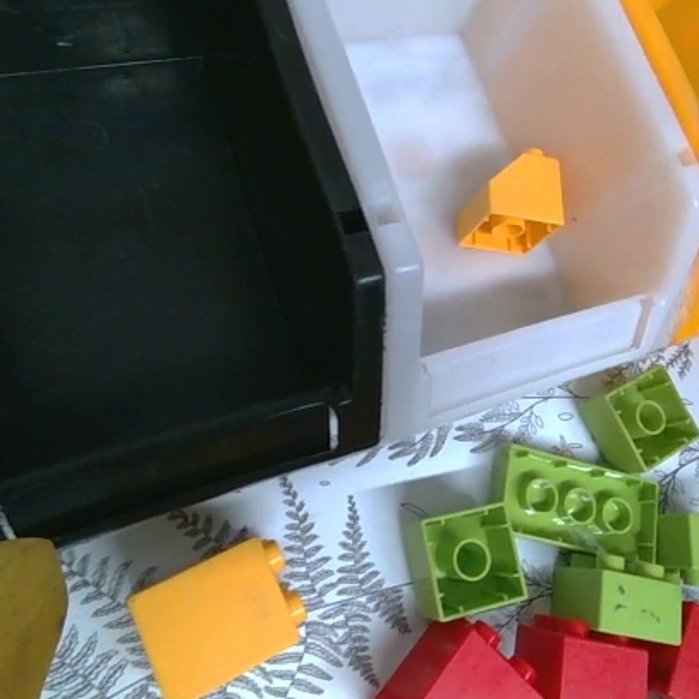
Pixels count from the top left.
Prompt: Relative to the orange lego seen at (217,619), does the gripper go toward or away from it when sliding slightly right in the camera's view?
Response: away from

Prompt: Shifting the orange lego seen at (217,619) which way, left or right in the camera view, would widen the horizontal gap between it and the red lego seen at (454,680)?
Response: left

